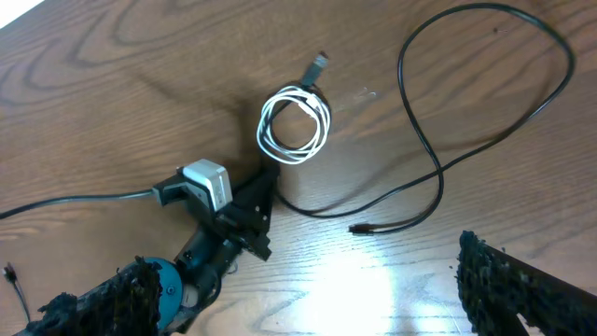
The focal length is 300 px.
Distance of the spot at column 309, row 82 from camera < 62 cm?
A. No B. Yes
B
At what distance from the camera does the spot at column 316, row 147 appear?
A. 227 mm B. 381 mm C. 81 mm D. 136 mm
B
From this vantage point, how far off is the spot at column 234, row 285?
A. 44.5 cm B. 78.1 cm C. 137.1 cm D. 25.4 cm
A
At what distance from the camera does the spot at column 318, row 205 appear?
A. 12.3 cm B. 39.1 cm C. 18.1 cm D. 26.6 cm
B
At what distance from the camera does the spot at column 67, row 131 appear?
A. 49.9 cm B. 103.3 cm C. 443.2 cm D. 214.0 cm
A
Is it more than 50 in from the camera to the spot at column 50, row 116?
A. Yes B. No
B
